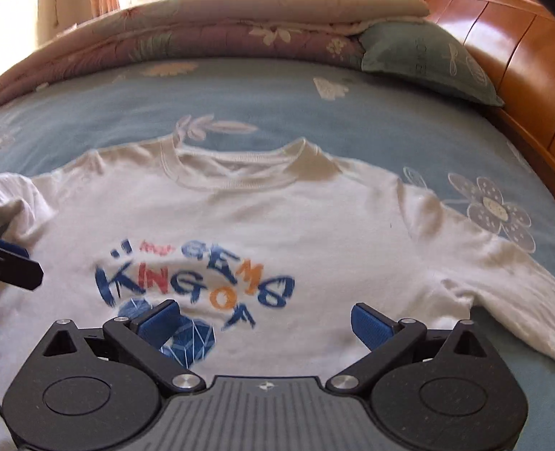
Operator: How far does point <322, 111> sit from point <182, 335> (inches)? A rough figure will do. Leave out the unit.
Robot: 14
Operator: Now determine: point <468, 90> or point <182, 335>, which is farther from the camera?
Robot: point <468, 90>
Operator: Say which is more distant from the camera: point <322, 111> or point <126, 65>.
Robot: point <126, 65>
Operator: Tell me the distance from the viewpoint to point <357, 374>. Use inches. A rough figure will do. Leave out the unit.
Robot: 2
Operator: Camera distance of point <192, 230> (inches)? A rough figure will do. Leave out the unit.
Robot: 8
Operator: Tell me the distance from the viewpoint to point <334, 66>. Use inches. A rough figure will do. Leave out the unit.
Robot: 25
